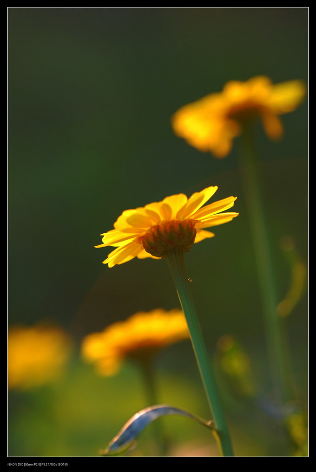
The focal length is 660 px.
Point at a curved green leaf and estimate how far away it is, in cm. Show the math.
Location: (142, 423)
Endpoints: (99, 451), (211, 420)
Size in the image = sqrt((211 - 99)^2 + (451 - 420)^2) = 116 px
Actual size ≈ 3.0 cm
Distance from the camera = focal length * actual size / size in the image = 660 * 3.0 / 116 = 17.1 cm
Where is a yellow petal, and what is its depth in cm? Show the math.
Location: (213, 208)
Endpoints: (192, 218), (236, 197)
Size in the image = sqrt((236 - 192)^2 + (218 - 197)^2) = 49 px
Actual size ≈ 1.4 cm
Distance from the camera = focal length * actual size / size in the image = 660 * 1.4 / 49 = 18.9 cm
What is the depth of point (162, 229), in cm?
19.4
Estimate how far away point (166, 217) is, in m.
0.19
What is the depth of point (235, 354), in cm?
24.0
